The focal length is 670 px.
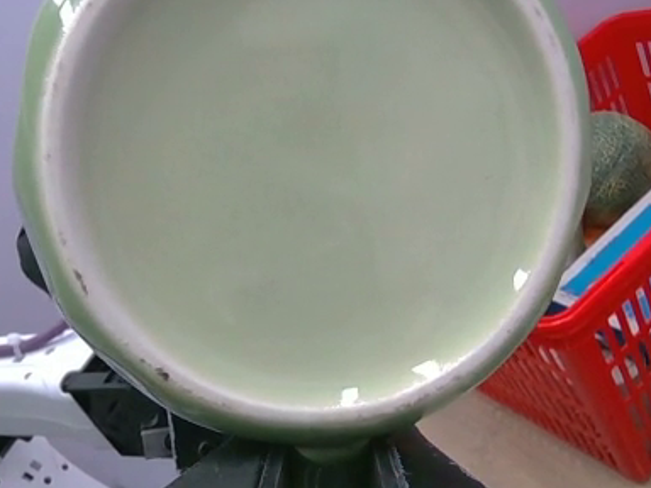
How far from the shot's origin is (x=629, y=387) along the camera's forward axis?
50.3 cm

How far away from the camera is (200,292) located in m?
0.085

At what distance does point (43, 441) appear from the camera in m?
0.499

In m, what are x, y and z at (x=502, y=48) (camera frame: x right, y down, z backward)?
(0.023, -0.025, -0.089)

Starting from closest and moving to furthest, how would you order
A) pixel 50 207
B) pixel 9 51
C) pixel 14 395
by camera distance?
pixel 50 207, pixel 14 395, pixel 9 51

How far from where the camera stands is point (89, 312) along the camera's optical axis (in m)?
0.080

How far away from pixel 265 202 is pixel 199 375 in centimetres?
2.3

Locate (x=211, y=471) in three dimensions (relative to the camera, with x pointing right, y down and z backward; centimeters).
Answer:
(-1.6, 3.1, -8.9)

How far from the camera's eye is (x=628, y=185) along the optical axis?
67.4 cm

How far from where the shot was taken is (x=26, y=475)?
0.486 metres

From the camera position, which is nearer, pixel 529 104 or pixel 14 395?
pixel 529 104

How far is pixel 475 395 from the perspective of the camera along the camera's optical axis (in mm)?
764

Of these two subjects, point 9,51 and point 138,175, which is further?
point 9,51

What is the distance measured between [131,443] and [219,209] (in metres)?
0.290

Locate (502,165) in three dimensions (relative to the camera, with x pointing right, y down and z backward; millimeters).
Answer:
(24, -10, -90)

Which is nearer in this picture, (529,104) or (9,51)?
(529,104)

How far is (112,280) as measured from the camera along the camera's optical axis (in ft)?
0.267

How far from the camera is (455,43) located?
8.8 centimetres

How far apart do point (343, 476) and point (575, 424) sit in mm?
536

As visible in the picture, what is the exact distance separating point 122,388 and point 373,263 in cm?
26.6

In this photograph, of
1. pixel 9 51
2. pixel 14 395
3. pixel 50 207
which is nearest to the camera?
pixel 50 207
